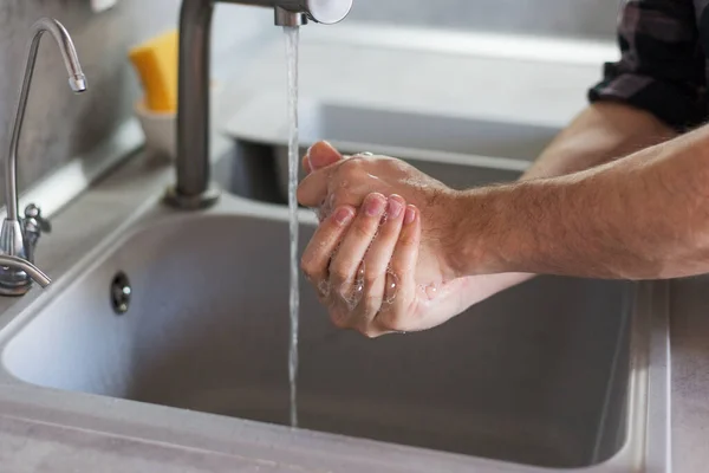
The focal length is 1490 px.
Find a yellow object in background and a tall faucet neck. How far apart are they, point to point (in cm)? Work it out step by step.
Yellow object in background: pixel (158, 71), depth ~ 185.6 cm
Tall faucet neck: pixel (24, 94), depth ~ 150.0 cm
Offset across the image ~ 10.9 cm
Depth offset = 185.6 - 150.0 = 35.6 cm
Distance = sqrt(offset across the image**2 + depth offset**2) = sqrt(10.9**2 + 35.6**2) = 37.2 cm
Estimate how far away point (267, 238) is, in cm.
179.7
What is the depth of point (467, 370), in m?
1.820
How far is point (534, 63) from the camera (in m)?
2.305
